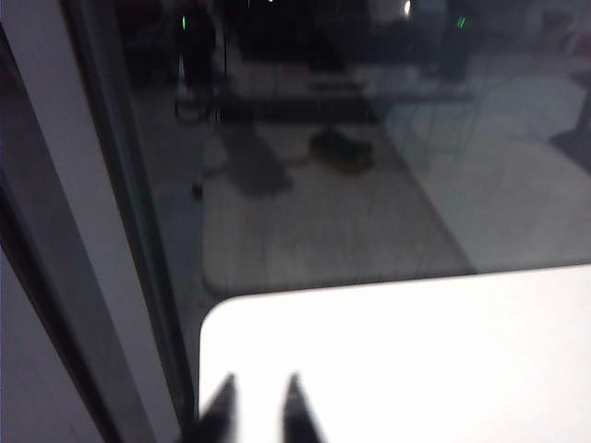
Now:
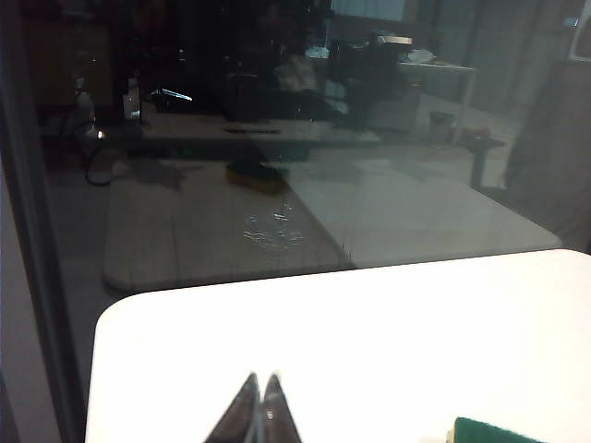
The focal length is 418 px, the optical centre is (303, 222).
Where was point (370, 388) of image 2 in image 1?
[436, 425]
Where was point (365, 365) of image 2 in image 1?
[433, 399]
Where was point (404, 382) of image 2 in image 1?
[468, 421]
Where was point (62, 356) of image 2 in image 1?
[174, 349]
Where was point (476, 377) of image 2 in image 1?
[541, 422]
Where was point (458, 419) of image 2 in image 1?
out of view
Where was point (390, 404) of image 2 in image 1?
out of view
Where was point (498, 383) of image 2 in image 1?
[560, 430]
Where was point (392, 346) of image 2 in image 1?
[462, 379]
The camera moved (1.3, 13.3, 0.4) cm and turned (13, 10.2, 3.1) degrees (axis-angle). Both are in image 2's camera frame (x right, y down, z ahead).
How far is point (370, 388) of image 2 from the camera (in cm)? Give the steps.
Match in image 1: (436, 425)
Lens distortion: small
Without the rotation = (436, 425) rotated by (-13, -10.2, -3.1) degrees = (385, 539)
Shift in y = 539 - 388 = 151 px
Pixels from centre = 539 - 222 = 317 px
Depth = (focal length · move down - pixels from centre · move ahead) / shift = (418 · 13.3 - 317 · 0.4) / 151 = (5559.4 - 126.8) / 151 = 5432.6 / 151 = 36.0 cm
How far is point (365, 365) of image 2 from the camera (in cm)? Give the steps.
Match in image 1: (433, 399)
Lens distortion: small
Without the rotation = (433, 399) rotated by (-13, -10.2, -3.1) degrees = (379, 508)
Shift in y = 508 - 365 = 143 px
Pixels from centre = 508 - 222 = 286 px
Depth = (focal length · move down - pixels from centre · move ahead) / shift = (418 · 13.3 - 286 · 0.4) / 143 = (5559.4 - 114.4) / 143 = 5445 / 143 = 38.1 cm
